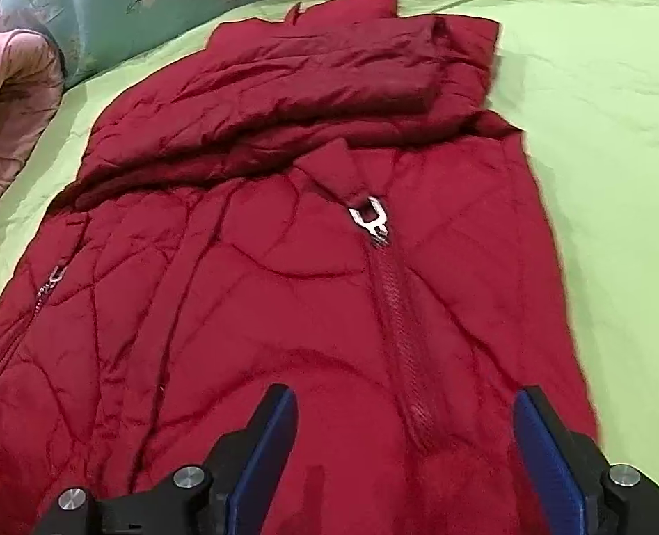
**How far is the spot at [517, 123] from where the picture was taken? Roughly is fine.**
Looks like 31 centimetres.

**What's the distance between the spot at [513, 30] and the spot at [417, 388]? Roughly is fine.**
Around 44 centimetres, point to point.

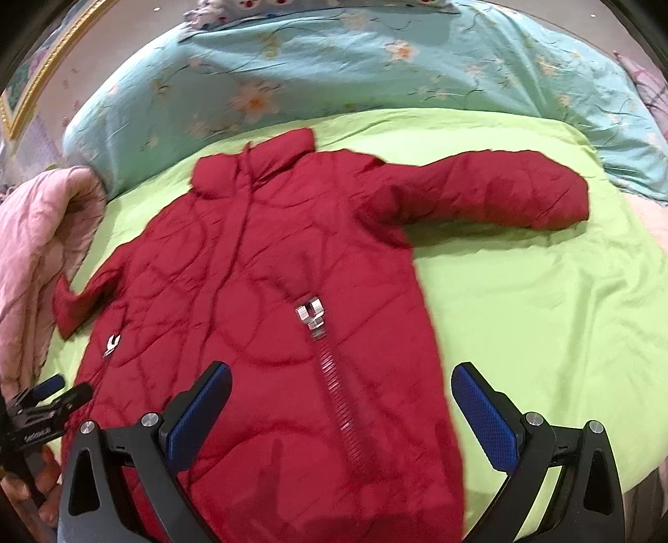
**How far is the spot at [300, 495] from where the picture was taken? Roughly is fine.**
Looks like 12 centimetres.

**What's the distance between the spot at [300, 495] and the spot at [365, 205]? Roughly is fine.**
Around 26 centimetres, point to point.

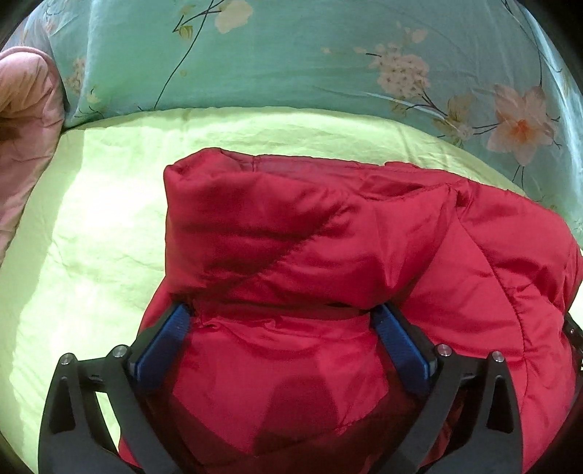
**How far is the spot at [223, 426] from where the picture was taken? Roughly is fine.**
Looks like 7 centimetres.

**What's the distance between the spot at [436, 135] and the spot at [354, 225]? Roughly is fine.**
Around 17 centimetres, point to point.

